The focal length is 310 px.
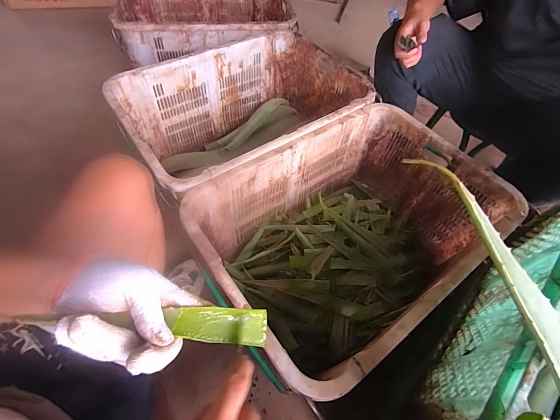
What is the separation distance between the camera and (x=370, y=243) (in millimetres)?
813

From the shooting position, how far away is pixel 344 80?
1.011 meters

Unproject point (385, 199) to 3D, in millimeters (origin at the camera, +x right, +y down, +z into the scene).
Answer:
(366, -35, 1064)

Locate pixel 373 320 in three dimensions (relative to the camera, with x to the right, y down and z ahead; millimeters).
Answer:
(219, 258, 714)

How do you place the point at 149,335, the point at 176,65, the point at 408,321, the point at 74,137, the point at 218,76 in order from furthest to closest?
1. the point at 74,137
2. the point at 218,76
3. the point at 176,65
4. the point at 408,321
5. the point at 149,335

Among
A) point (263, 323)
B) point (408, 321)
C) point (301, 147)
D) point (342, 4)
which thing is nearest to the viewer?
point (263, 323)

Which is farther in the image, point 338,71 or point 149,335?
point 338,71

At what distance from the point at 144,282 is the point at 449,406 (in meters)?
0.424

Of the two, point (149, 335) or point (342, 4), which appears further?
point (342, 4)

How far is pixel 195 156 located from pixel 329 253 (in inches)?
24.67

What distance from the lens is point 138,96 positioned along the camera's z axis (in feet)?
3.062

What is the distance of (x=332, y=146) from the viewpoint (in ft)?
2.871

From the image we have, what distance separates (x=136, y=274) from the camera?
0.891ft

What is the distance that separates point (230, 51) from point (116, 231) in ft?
2.601

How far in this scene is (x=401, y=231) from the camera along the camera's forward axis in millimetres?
867

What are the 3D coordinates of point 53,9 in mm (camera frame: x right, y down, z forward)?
(-1312, -1160, 1772)

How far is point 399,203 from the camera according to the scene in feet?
3.360

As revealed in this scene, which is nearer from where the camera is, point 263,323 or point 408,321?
point 263,323

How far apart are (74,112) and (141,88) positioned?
2.053ft

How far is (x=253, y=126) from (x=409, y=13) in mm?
585

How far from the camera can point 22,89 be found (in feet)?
4.532

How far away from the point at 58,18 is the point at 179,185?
177.6 centimetres

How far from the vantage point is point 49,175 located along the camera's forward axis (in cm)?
122.6
